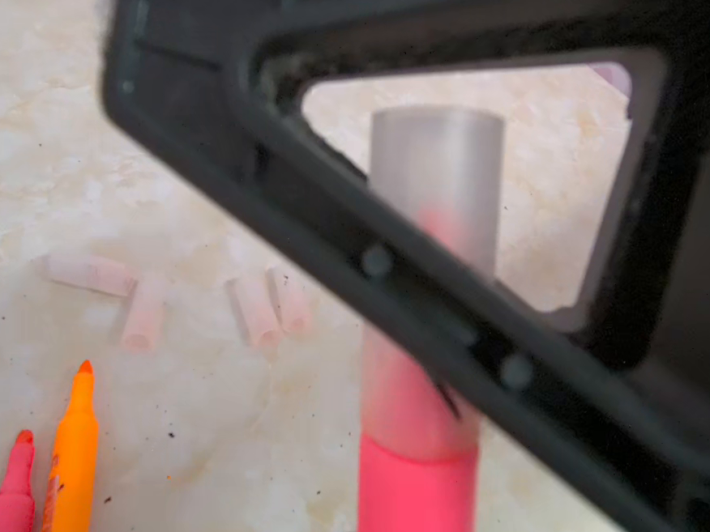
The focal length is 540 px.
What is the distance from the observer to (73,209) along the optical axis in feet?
1.010

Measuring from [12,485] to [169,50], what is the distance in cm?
21.3

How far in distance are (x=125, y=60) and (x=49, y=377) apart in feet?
0.762

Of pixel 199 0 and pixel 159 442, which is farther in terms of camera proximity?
pixel 159 442

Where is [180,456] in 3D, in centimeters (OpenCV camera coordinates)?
(-7.4, 7.7, 24.5)

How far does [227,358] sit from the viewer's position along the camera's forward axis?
0.278 metres

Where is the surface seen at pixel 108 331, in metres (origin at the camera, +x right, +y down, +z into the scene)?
(-0.115, 0.029, 0.271)

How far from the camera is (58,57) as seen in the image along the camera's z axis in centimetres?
38.0

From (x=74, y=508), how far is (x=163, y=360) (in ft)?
0.235

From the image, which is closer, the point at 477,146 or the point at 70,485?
the point at 477,146

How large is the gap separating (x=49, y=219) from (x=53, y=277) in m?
0.037

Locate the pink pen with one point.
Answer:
[417,484]

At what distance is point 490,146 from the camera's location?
0.058m

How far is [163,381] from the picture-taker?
26.3 cm

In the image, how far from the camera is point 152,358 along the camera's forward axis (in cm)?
26.9

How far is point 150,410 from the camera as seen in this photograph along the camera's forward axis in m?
0.253

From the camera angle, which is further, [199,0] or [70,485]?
[70,485]

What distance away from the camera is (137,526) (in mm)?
224
